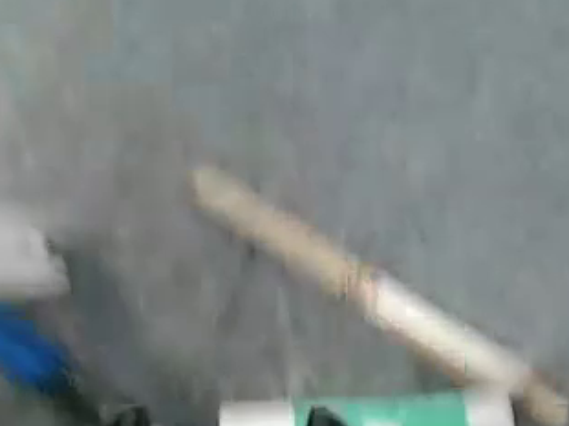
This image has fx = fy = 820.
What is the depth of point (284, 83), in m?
0.305
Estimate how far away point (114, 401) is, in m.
0.262
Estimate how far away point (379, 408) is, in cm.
23.5
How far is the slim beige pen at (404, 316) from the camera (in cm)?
26.5
